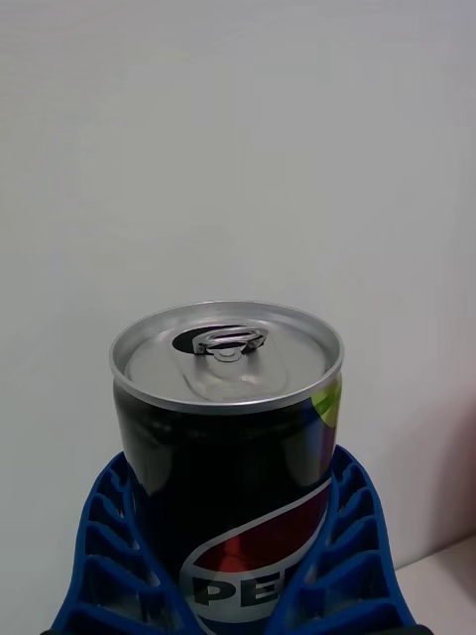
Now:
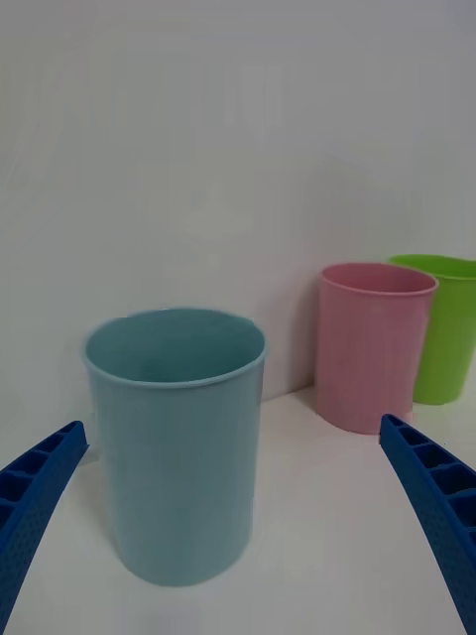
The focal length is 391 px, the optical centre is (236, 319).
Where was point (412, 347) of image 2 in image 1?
out of view
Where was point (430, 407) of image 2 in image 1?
out of view
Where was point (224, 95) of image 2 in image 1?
[345, 106]
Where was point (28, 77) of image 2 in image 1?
out of view
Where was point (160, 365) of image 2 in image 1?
out of view
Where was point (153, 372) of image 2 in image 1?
out of view
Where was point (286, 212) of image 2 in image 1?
[445, 299]
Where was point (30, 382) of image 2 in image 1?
[16, 600]
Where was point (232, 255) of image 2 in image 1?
[348, 379]
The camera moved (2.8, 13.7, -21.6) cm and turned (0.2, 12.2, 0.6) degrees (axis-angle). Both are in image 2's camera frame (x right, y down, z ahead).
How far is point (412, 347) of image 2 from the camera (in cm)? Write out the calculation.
Same point in image 1: out of view, so can't triangulate
Depth by eye ≈ 54.2 cm
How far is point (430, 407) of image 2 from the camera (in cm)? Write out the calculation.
Same point in image 1: out of view, so can't triangulate
Depth by eye ≈ 64.9 cm
